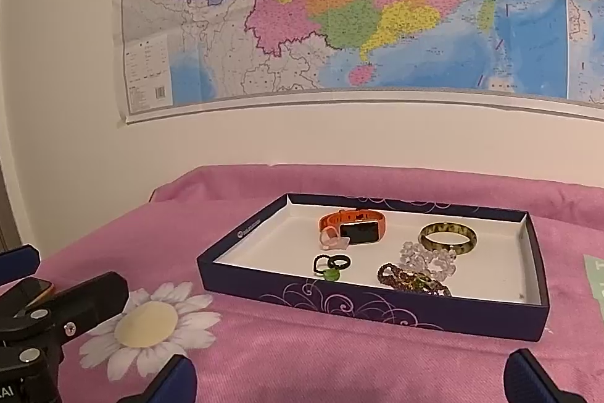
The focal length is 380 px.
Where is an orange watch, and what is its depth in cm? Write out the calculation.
Position in the image: (361, 227)
Edges: (319, 228), (385, 225)
Size in the image = √((385 − 319)² + (228 − 225)²) = 66 px
Actual size ≈ 7.4 cm
Distance = focal length × actual size / size in the image = 380 × 7.4 / 66 = 42.6 cm
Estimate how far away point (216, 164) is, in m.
0.626
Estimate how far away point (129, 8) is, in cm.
53.9
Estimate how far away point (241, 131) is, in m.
0.581
